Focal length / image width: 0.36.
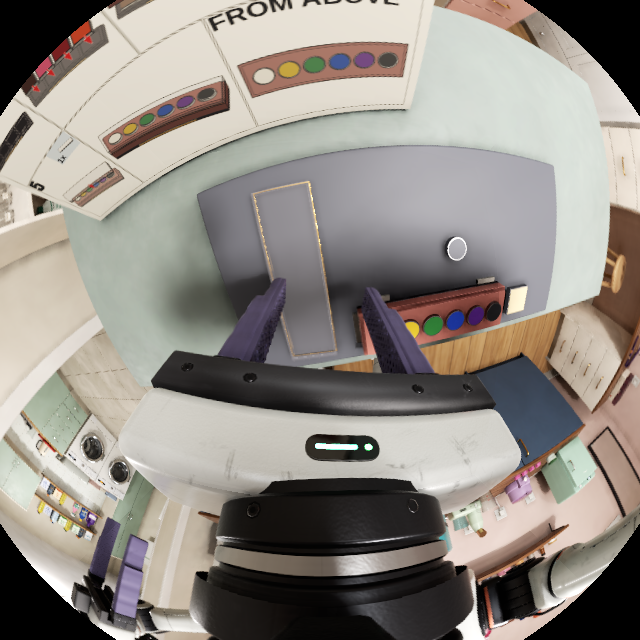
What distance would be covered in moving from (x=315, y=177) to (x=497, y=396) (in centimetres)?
160.5

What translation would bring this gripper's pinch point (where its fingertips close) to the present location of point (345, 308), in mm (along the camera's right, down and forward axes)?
(24, 10, 50)

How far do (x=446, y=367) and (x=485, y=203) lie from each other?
1450 millimetres

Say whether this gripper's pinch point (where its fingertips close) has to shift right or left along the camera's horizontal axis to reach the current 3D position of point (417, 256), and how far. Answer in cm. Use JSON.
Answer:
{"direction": "right", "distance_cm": 10.2}

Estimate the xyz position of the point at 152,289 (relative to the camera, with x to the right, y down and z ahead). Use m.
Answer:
(-0.233, -0.042, 0.257)

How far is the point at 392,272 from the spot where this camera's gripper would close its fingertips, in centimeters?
8.5

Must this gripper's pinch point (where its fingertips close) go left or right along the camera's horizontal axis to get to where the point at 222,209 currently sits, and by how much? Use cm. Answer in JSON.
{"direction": "left", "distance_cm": 10.5}

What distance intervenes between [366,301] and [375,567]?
18.3 centimetres

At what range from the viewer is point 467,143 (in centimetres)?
16.9

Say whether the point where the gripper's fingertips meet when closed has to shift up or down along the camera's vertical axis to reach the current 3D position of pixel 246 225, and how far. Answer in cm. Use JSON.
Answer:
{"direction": "up", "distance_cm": 7.3}

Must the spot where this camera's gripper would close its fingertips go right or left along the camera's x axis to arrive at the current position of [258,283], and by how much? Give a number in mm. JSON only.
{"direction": "left", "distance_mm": 72}

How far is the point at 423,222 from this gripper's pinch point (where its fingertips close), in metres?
0.131

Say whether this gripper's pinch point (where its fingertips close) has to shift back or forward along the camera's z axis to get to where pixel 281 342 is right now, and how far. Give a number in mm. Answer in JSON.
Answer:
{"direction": "forward", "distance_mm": 72}

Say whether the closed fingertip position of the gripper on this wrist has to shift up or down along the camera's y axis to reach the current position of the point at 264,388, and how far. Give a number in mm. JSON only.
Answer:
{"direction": "down", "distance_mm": 45}

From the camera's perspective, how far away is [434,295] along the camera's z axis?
238 millimetres

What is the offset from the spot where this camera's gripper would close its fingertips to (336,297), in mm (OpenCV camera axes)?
(14, -2, 43)

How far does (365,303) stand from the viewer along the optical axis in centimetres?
19.6

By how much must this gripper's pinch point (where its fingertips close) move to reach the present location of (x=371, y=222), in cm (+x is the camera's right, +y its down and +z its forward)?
(4.7, -7.5, 0.4)

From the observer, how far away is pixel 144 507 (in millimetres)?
2166

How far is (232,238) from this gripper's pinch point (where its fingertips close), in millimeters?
115
